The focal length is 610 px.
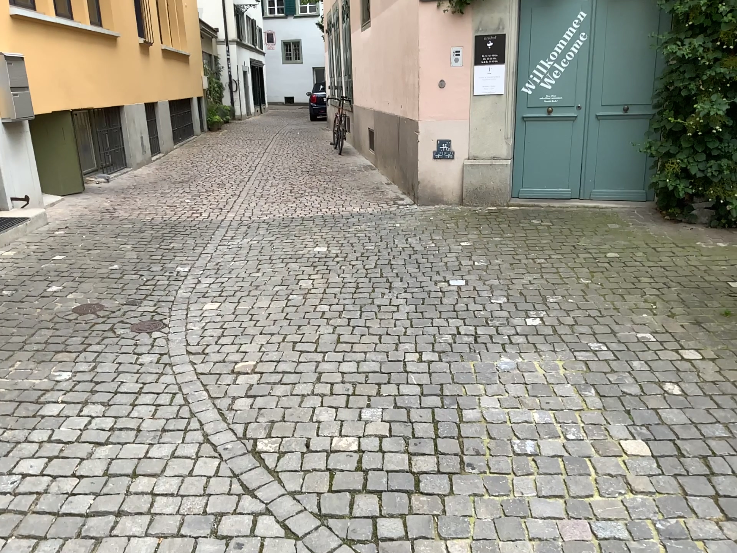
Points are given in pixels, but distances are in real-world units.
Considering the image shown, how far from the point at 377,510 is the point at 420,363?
1.13 metres

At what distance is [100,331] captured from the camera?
12.0 feet

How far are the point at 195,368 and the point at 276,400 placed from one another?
0.58 meters

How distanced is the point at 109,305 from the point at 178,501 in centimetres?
220

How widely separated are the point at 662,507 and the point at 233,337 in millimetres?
2350

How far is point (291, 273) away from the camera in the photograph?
4.63 m

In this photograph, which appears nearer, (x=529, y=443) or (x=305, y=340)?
(x=529, y=443)

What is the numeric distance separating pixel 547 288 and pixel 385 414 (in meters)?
1.89

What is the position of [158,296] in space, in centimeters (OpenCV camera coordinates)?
(-141, 14, 424)

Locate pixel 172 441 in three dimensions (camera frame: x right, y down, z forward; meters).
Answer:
(-0.80, 0.69, 2.58)

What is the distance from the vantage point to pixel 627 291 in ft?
13.3

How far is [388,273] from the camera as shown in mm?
4555

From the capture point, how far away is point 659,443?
97.8 inches

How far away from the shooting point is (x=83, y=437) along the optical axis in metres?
2.58

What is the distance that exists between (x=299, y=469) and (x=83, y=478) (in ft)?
2.69

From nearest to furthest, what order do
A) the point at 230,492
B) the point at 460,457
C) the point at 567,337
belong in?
1. the point at 230,492
2. the point at 460,457
3. the point at 567,337

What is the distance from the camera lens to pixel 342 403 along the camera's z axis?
2.85 meters

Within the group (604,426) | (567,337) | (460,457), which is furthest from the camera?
(567,337)

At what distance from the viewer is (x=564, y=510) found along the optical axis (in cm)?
216

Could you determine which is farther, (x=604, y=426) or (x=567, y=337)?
(x=567, y=337)

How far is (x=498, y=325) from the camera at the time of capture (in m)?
3.62

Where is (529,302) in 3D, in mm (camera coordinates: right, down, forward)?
(1074, 164, 3928)
